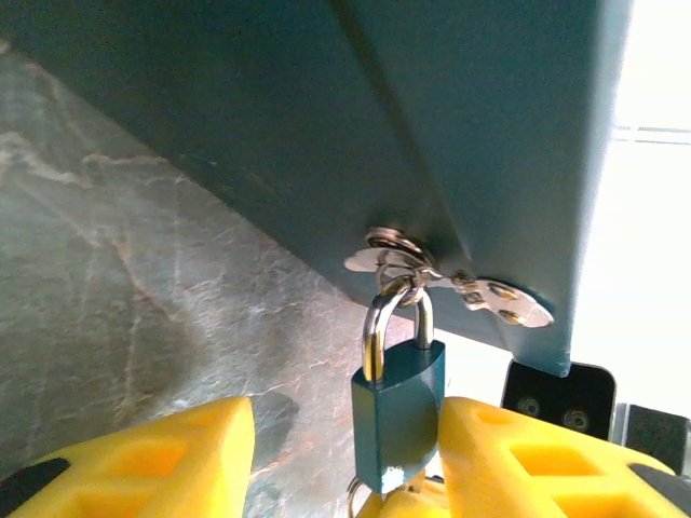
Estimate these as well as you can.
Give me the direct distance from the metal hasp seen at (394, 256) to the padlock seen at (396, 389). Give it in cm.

Somewhere around 2.6 cm.

